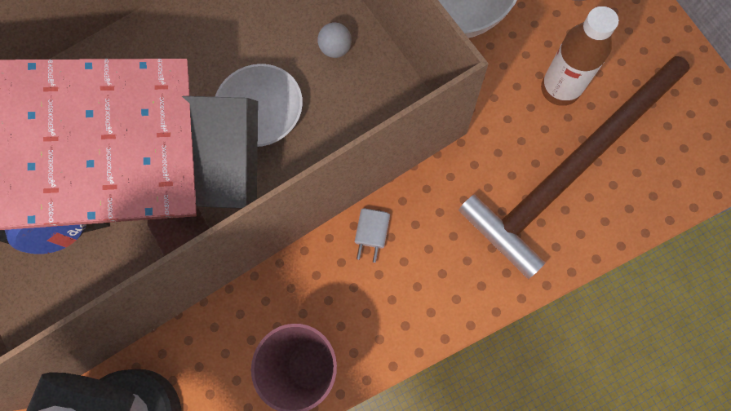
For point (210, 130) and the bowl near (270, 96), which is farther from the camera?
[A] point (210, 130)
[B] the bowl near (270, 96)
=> B
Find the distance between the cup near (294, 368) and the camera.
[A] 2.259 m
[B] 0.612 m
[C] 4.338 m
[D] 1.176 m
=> B
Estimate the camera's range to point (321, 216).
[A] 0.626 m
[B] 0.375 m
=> A
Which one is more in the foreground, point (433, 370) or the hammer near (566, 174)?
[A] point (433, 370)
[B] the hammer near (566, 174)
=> B
